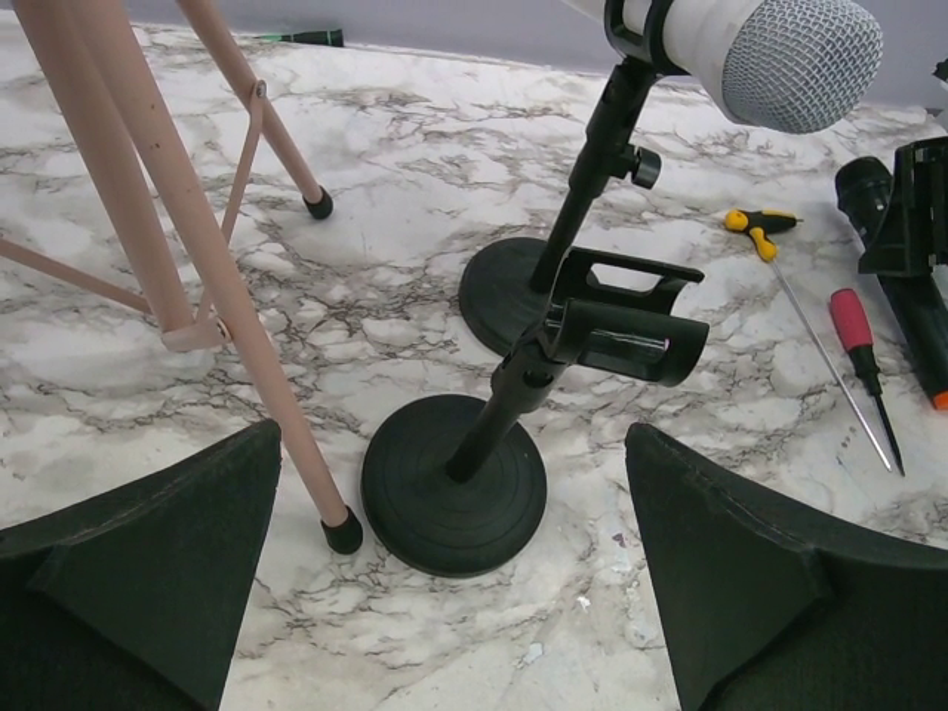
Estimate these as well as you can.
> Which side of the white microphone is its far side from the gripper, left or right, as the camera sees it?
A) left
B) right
B)
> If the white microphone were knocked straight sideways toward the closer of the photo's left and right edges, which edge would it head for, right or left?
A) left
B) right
B)
